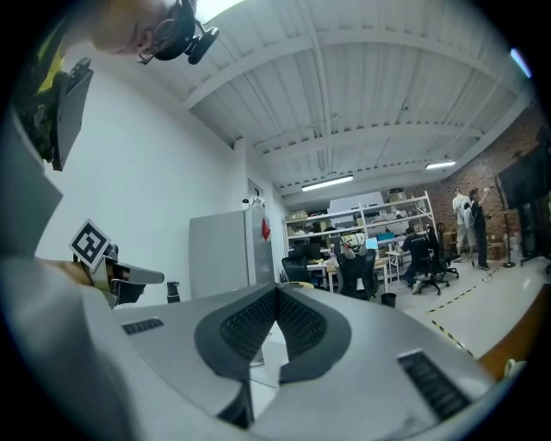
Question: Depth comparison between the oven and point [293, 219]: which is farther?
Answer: No oven visible.

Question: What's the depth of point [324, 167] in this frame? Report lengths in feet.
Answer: ~9.6 feet.

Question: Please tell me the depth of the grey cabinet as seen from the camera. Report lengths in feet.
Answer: ~2.6 feet.

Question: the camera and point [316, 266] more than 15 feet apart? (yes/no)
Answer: No.

